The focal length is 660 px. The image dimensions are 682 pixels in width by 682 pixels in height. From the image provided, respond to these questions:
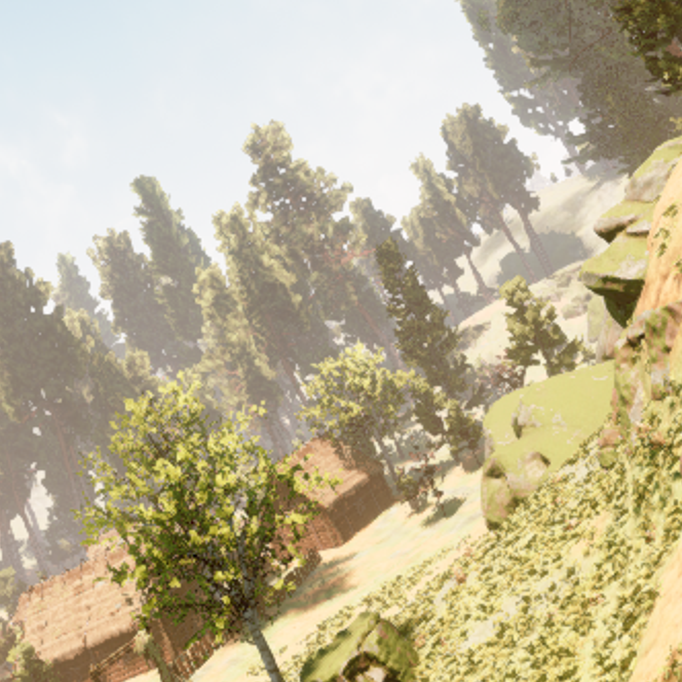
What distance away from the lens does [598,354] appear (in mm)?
43214

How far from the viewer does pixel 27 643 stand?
157 ft

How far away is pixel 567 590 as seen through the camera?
18.6 meters

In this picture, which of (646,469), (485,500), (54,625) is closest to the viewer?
(646,469)

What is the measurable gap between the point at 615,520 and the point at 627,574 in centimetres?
201

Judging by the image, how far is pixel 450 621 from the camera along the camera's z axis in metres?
22.6

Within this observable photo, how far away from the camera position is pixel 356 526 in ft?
190

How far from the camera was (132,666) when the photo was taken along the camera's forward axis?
159ft

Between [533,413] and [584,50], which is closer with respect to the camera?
[533,413]

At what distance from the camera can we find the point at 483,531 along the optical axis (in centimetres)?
3697

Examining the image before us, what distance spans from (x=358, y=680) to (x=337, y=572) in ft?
96.8

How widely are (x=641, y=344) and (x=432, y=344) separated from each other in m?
55.8

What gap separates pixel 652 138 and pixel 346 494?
4622 cm

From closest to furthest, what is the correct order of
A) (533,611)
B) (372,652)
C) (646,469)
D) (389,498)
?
1. (646,469)
2. (533,611)
3. (372,652)
4. (389,498)

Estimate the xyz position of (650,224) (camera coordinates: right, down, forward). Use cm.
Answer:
(1025, -398, 2162)

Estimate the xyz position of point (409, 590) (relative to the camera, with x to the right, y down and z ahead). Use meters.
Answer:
(3.35, 11.94, 34.30)

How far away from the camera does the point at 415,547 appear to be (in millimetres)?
44999

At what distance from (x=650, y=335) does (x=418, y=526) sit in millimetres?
33393

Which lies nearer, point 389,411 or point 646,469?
point 646,469

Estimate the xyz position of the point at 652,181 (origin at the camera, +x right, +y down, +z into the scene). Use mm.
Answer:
(10856, -5683, 22538)

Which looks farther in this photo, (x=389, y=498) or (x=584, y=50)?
(x=584, y=50)

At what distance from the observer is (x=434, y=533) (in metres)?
45.8

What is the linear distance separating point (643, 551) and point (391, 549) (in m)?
33.4
